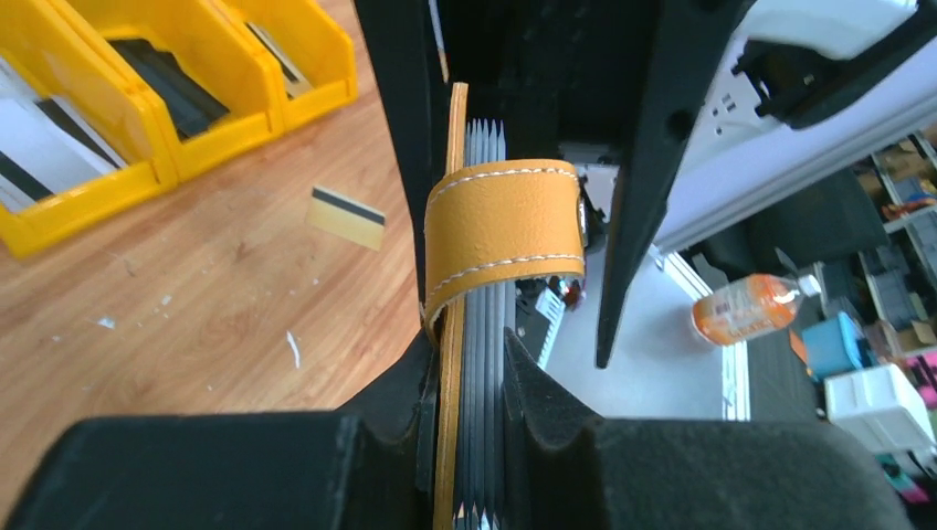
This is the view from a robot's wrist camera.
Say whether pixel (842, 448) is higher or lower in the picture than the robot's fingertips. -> lower
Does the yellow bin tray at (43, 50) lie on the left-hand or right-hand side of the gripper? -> left
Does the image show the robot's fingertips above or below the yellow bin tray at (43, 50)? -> below
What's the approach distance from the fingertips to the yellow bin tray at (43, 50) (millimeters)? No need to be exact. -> 268
